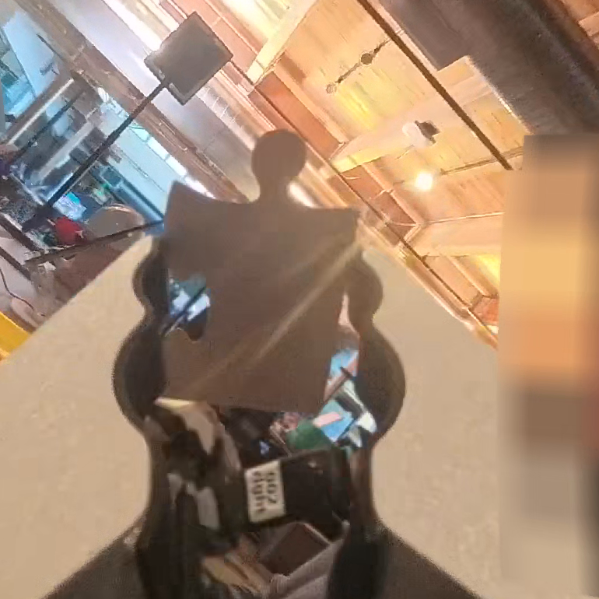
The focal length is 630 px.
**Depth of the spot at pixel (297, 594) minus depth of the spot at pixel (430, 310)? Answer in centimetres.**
37.0

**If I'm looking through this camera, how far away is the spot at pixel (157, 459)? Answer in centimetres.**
7.8

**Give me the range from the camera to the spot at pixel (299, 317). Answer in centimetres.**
13.6

